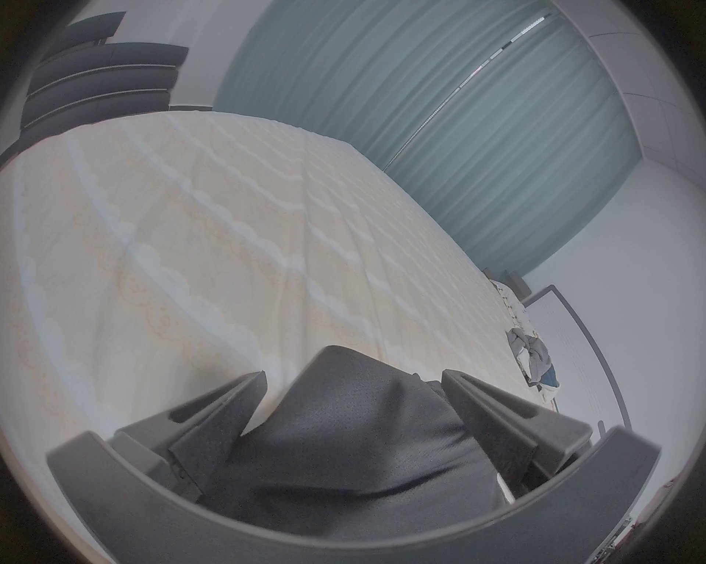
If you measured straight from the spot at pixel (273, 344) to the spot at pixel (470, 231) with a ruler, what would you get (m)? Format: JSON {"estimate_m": 1.73}
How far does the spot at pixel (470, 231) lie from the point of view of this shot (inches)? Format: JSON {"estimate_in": 56}
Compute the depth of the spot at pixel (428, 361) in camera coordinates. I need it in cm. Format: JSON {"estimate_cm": 20}
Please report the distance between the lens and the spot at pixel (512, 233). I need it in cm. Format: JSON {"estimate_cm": 132}
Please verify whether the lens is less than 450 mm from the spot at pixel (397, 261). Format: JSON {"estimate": true}
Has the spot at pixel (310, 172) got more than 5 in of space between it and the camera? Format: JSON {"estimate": true}
